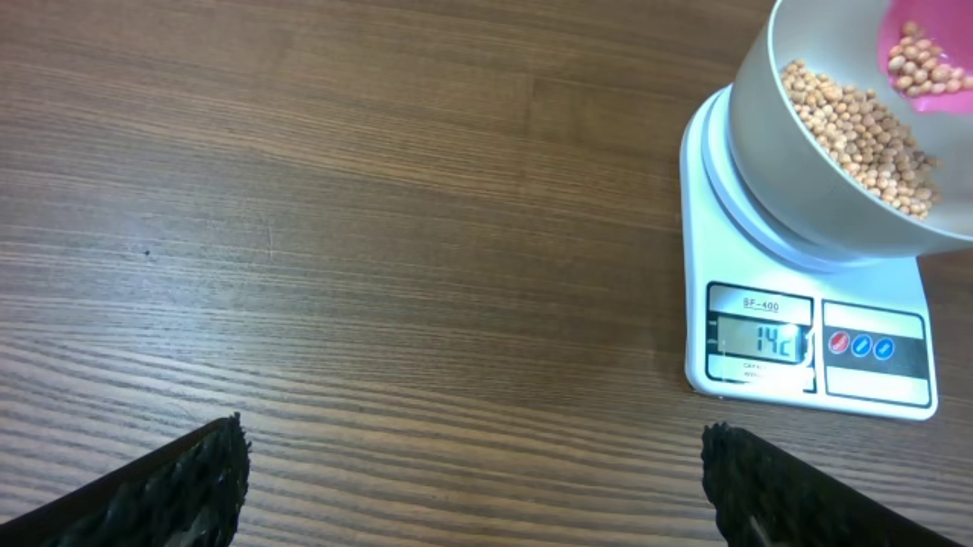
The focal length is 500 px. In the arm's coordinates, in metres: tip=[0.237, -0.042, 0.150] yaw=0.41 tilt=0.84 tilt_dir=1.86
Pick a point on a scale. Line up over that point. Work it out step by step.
Scale: at (809, 336)
Spot straight below the gripper: (440, 461)
Error right in the picture ≈ 0.206 m
Error up in the picture ≈ 0.067 m
Picture right, in the arm's axes = (cos(yaw), sin(yaw)) = (cos(0.41), sin(0.41)) = (0.917, 0.399)
Picture up, in the arm's axes = (-sin(yaw), cos(yaw)) = (-0.399, 0.917)
Move = error right × picture right + error up × picture up = 0.206 × (0.917, 0.399) + 0.067 × (-0.399, 0.917) = (0.162, 0.144) m
New position = tip + move = (0.237, -0.042) + (0.162, 0.144) = (0.399, 0.102) m
Distance to move = √(0.162² + 0.144²) = 0.217 m
Lined up before the move (within 0.02 m)? 0.217 ≥ 0.02, so no
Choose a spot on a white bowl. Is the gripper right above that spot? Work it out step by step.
White bowl: at (823, 31)
Spot straight below the gripper: (440, 461)
Error right in the picture ≈ 0.220 m
Error up in the picture ≈ 0.247 m
Picture right, in the arm's axes = (cos(yaw), sin(yaw)) = (cos(0.41), sin(0.41)) = (0.917, 0.399)
Picture up, in the arm's axes = (-sin(yaw), cos(yaw)) = (-0.399, 0.917)
Move = error right × picture right + error up × picture up = 0.220 × (0.917, 0.399) + 0.247 × (-0.399, 0.917) = (0.103, 0.314) m
New position = tip + move = (0.237, -0.042) + (0.103, 0.314) = (0.340, 0.272) m
Distance to move = √(0.103² + 0.314²) = 0.330 m
Lined up (within 0.02 m)? 0.330 ≥ 0.02, so no
